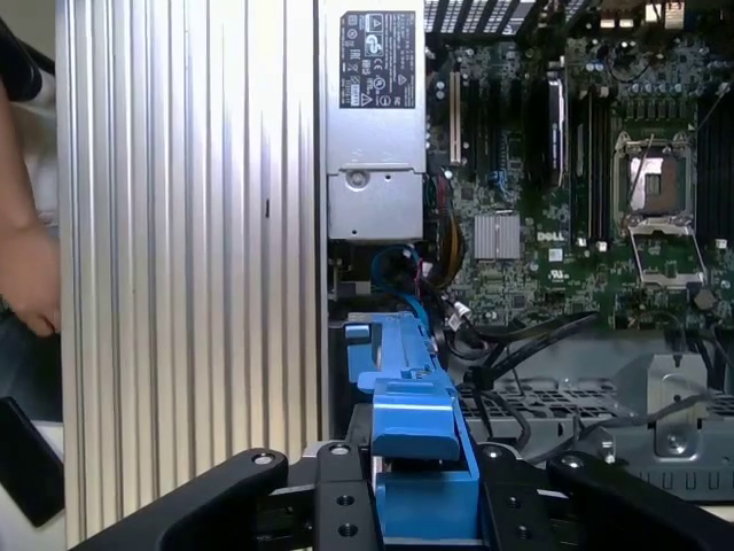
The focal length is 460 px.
The camera sees the spot at pixel x=602, y=132 at a depth of 43 centimeters.
The spot at pixel x=524, y=424 lies at roughly 36 centimeters from the camera.
The vector from the spot at pixel x=524, y=424 to the spot at pixel x=426, y=406 has a length of 29 centimeters.
The spot at pixel x=322, y=522 and the spot at pixel x=602, y=132 are 46 centimeters apart.
